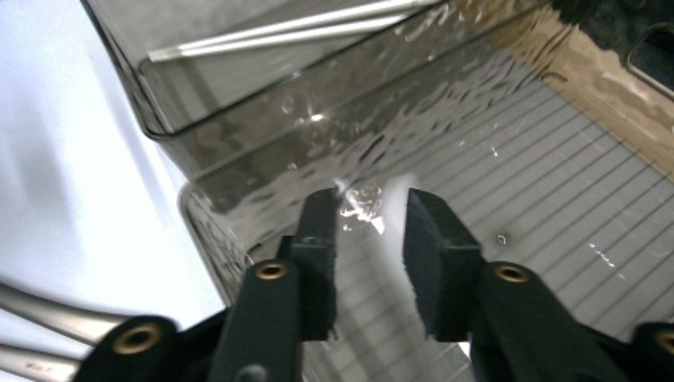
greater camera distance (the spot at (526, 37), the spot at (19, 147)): spot at (19, 147)
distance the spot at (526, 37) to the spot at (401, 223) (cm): 13
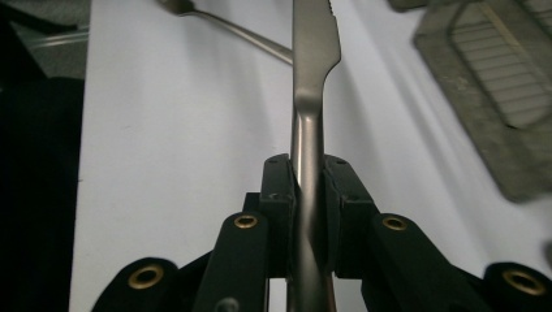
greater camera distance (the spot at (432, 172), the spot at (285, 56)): spot at (285, 56)
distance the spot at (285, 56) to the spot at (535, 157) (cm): 17
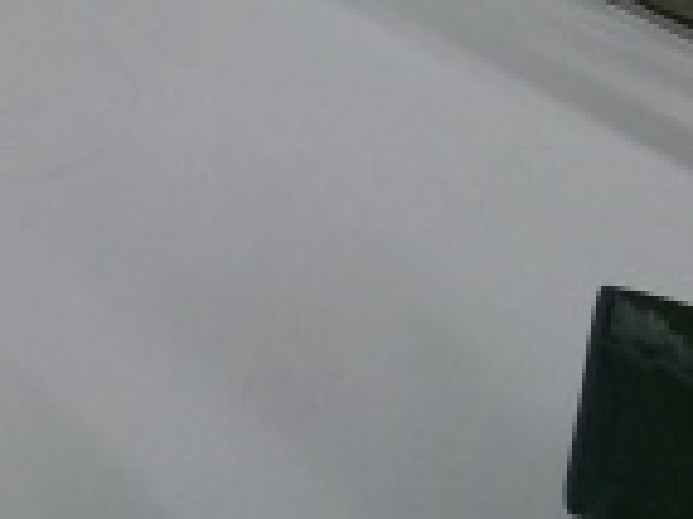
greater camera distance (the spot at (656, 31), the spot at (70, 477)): spot at (656, 31)
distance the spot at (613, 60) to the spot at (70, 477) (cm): 13
